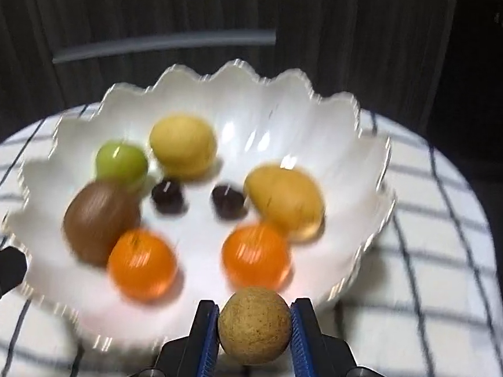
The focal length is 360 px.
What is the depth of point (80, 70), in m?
0.813
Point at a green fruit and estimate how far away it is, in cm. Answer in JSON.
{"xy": [120, 160], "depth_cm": 27.9}
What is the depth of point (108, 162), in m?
0.278
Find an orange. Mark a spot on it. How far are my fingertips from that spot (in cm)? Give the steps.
Where the fingertips would meet: at (256, 315), depth: about 12.9 cm
Orange: at (143, 263), depth: about 22.0 cm
Ahead = object depth - fingertip depth = 22.0 - 12.9 = 9.1 cm
Right of the fingertips: about -7.2 cm
Down from the fingertips: about -0.7 cm
Distance = sqrt(ahead^2 + right^2 + down^2) = sqrt(9.1^2 + (-7.2)^2 + (-0.7)^2) = 11.6 cm
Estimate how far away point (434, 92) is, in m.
0.782
